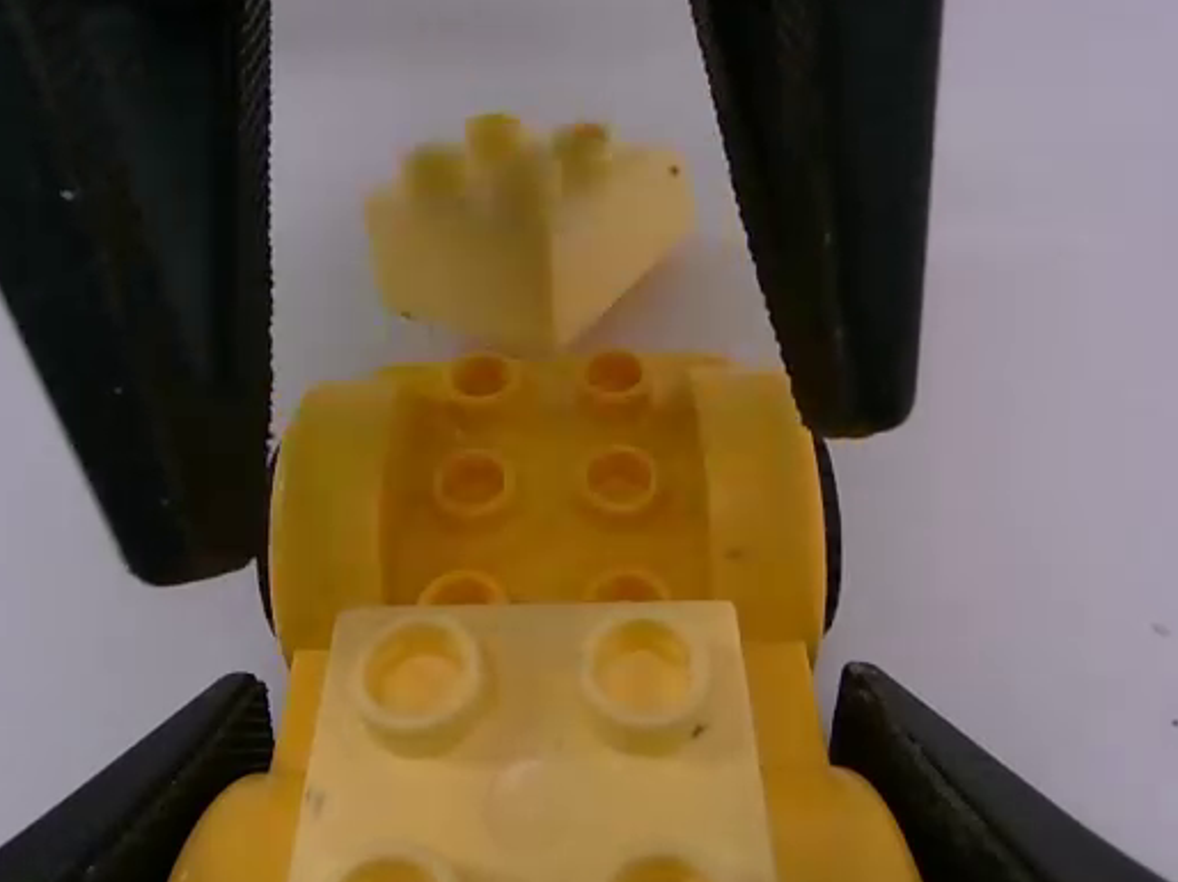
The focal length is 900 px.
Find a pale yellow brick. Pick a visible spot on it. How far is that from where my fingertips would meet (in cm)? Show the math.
Where the fingertips would meet: pixel (547, 720), depth ≈ 9.5 cm
Pale yellow brick: pixel (532, 750), depth ≈ 6.3 cm
Ahead = object depth − fingertip depth = 6.3 − 9.5 = -3.2 cm
Right of the fingertips ≈ -0.1 cm
Down from the fingertips ≈ -0.9 cm
Distance = √(ahead² + right² + down²) = √((-3.2)² + (-0.1)² + (-0.9)²) = 3.3 cm
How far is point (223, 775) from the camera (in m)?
0.080
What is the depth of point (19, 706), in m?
0.111
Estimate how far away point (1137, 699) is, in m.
0.102
